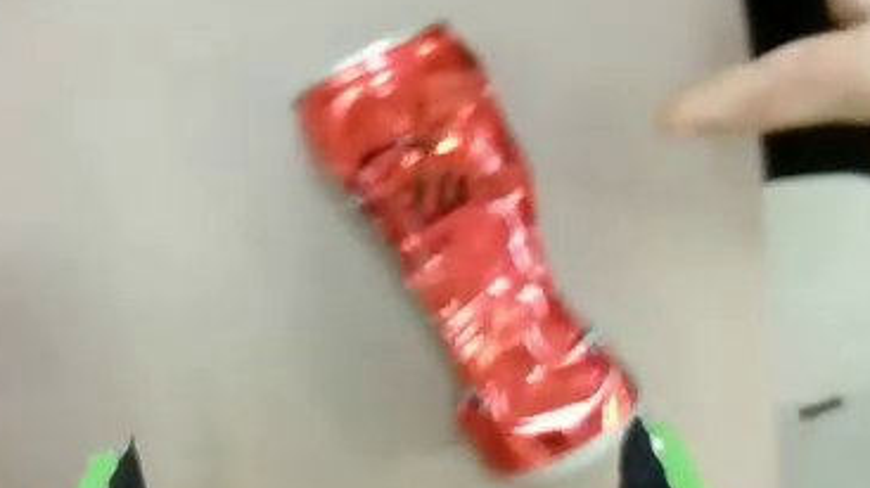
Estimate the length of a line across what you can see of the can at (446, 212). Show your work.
Actual size ~ 12.0 cm
Endpoints: (365, 50), (570, 459)
Size in the image = sqrt((570 - 365)**2 + (459 - 50)**2) = 457 px
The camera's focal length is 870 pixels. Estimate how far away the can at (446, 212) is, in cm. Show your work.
Depth = focal length * actual size / size in the image = 870 * 12.0 / 457 = 22.8 cm
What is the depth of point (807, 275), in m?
1.216
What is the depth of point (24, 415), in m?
0.246
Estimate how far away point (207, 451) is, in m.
0.252
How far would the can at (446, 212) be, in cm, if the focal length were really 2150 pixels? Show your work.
Depth = focal length * actual size / size in the image = 2150 * 12.0 / 457 = 56.5 cm
